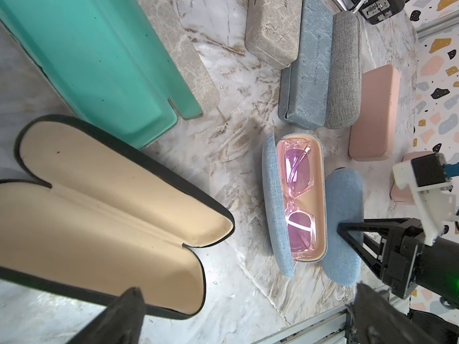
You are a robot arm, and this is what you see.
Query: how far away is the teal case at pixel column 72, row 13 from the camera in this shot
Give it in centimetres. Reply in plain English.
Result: It's about 15.8 cm away.
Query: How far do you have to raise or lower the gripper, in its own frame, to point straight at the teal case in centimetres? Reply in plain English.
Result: Target offset 11.2 cm up.
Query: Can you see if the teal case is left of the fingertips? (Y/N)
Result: Y
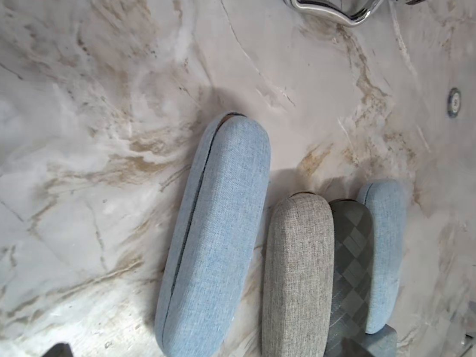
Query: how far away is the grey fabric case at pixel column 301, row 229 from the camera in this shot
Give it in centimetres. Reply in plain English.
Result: It's about 22.4 cm away.
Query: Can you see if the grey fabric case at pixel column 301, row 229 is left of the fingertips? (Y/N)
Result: N
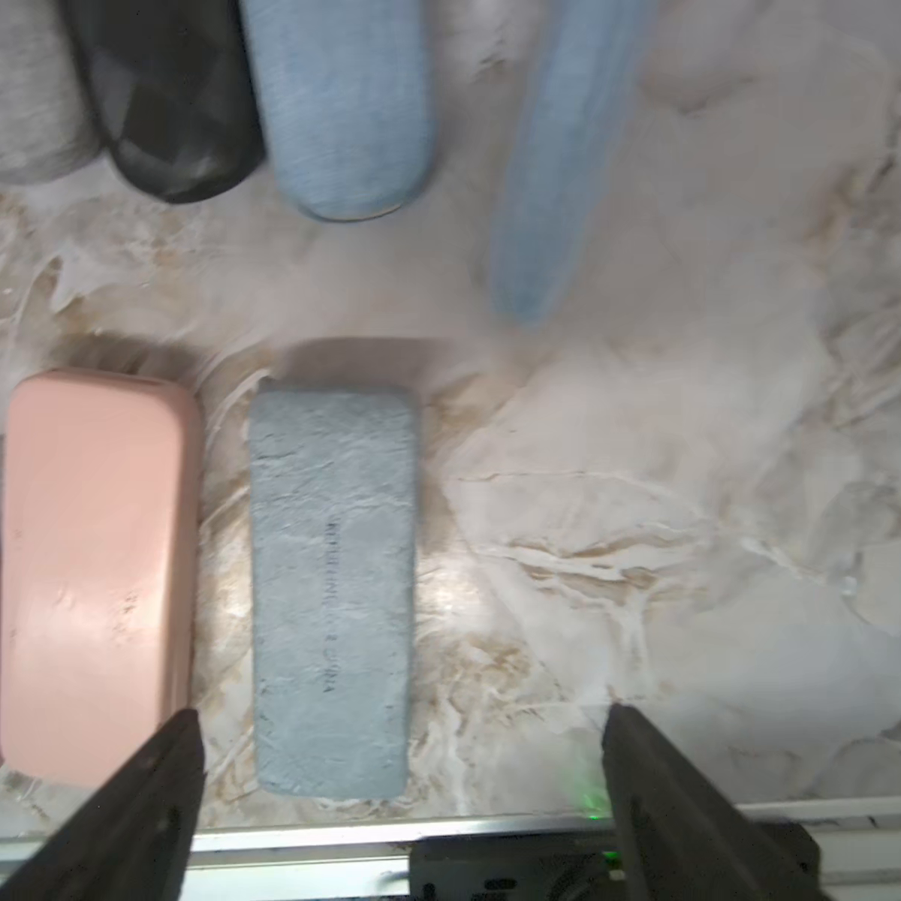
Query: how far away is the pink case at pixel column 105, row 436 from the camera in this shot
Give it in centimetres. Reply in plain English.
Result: It's about 19.3 cm away.
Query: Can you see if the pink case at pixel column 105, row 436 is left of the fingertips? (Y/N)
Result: Y
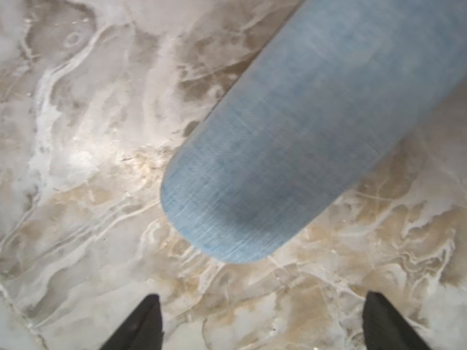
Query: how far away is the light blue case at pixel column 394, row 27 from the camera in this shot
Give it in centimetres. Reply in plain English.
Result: It's about 11.0 cm away.
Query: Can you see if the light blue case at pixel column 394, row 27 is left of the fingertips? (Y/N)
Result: N
